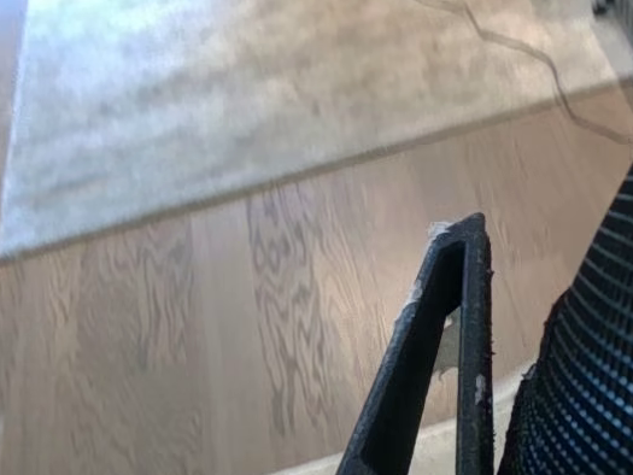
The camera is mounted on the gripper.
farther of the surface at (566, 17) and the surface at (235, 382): the surface at (566, 17)
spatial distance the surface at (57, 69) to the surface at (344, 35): 0.80 meters
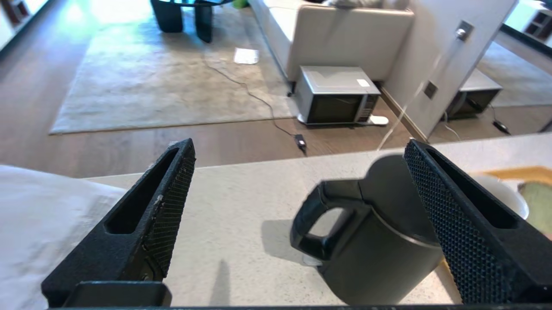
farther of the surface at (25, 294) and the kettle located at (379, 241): the surface at (25, 294)
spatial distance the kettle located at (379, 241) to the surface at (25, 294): 0.43 meters
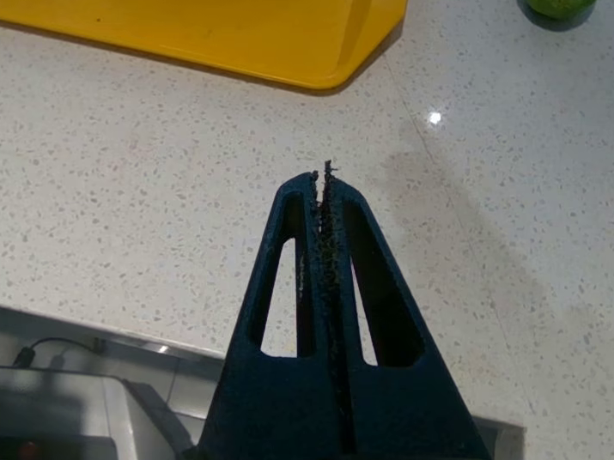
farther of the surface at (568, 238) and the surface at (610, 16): the surface at (610, 16)
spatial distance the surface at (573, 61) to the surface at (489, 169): 0.12 meters
